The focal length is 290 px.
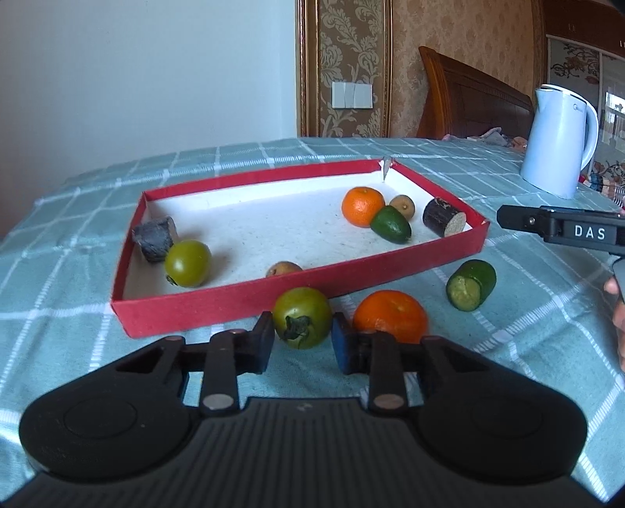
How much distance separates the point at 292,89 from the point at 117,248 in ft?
2.43

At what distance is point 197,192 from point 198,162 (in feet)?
0.74

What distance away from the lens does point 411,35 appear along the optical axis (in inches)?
36.89

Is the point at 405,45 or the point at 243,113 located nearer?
the point at 243,113

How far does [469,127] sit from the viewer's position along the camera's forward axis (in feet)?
3.93

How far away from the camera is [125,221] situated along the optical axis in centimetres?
30.7

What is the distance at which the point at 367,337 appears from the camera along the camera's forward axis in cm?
10.3

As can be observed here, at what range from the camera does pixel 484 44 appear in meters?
1.20

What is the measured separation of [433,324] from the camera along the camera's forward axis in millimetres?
181

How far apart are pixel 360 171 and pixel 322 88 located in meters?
0.59

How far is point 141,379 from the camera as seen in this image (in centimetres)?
6.3

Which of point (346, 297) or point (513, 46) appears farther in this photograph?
point (513, 46)

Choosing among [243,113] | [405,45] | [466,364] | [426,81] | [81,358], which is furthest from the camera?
[426,81]

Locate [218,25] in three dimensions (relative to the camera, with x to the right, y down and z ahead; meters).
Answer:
(-0.244, -0.635, 0.629)

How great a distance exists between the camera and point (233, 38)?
67.3 cm

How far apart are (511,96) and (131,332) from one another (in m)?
2.36

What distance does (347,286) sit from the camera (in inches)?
7.81

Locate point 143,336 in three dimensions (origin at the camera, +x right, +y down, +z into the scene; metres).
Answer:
(-0.104, 0.058, 0.162)

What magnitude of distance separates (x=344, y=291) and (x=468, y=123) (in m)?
1.42

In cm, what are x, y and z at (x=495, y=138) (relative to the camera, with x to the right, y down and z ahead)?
(105.0, -59.1, 126.0)

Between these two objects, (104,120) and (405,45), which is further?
(405,45)

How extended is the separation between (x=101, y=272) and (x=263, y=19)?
849mm

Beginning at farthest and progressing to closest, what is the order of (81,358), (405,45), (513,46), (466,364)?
(513,46), (405,45), (81,358), (466,364)
